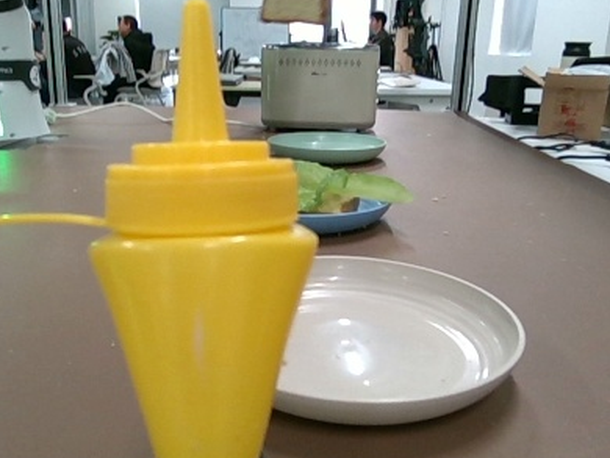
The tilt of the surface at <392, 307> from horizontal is 7°.
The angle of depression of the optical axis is 17°.
